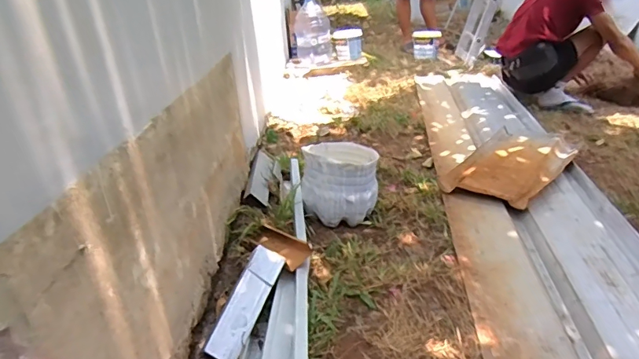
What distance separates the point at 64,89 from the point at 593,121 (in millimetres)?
2250

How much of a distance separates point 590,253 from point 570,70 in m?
1.304

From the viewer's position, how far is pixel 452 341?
0.982m

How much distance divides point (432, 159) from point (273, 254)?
38.50 inches

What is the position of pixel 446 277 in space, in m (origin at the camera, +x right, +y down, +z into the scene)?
(0.331, 0.257, 1.191)

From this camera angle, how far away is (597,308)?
3.375 feet

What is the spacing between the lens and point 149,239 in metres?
0.758

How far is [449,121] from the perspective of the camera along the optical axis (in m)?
2.165

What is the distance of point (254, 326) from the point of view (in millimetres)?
1006

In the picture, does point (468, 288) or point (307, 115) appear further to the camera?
point (307, 115)

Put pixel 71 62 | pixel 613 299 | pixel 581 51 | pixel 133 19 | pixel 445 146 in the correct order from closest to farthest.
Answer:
pixel 71 62
pixel 133 19
pixel 613 299
pixel 445 146
pixel 581 51

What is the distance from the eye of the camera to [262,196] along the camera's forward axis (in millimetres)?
1532

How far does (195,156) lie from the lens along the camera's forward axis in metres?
1.028

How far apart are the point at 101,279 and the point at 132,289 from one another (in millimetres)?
93

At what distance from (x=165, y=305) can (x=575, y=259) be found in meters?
1.021

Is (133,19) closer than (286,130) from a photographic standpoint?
Yes

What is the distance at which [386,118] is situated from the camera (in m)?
2.218

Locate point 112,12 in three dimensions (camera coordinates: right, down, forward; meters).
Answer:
(-0.300, -0.241, 0.664)

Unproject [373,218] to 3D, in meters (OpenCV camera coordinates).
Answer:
(0.176, 0.127, 1.478)

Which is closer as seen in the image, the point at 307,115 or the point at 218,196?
the point at 218,196

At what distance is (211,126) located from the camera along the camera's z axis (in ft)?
3.823

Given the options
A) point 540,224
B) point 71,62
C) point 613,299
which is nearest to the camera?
point 71,62

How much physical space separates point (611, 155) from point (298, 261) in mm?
1366
